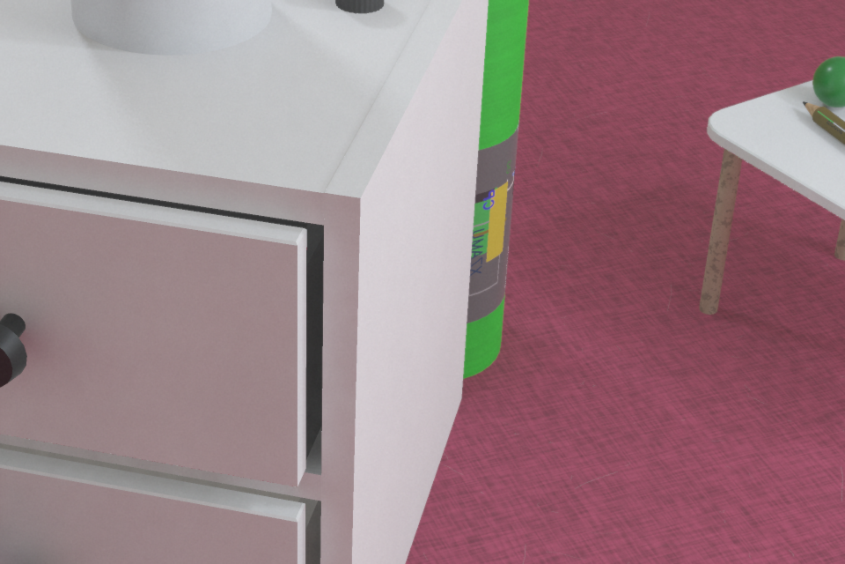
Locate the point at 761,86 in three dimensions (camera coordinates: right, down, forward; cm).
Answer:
(27.3, -15.7, 135.0)

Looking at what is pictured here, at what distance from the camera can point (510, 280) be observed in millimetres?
1094

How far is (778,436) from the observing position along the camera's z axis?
3.171 ft

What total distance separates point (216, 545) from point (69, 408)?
86 millimetres

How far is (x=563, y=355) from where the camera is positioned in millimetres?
1025

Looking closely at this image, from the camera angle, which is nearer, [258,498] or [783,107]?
[258,498]

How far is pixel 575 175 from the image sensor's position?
1.21 m

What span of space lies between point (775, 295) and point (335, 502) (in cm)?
48.4

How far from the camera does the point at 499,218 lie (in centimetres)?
95.5

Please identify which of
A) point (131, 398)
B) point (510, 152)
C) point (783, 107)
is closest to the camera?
point (131, 398)

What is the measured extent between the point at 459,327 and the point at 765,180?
1.265 feet

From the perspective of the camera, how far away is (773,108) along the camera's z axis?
102.5cm

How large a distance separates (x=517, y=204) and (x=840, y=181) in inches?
11.13

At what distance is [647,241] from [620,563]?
32.5 cm

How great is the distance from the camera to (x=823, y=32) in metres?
1.44

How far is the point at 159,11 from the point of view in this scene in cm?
69.9

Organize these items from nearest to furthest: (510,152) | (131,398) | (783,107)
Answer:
(131,398) < (510,152) < (783,107)

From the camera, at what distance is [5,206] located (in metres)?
0.64

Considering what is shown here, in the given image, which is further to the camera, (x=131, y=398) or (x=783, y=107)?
(x=783, y=107)

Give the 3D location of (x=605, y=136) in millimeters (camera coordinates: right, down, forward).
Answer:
(138, -110, 1268)

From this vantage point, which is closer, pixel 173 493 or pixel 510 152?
pixel 173 493

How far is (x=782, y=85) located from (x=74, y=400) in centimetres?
82.3

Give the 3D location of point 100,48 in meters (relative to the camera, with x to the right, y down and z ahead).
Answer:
(-0.137, -0.099, 0.713)
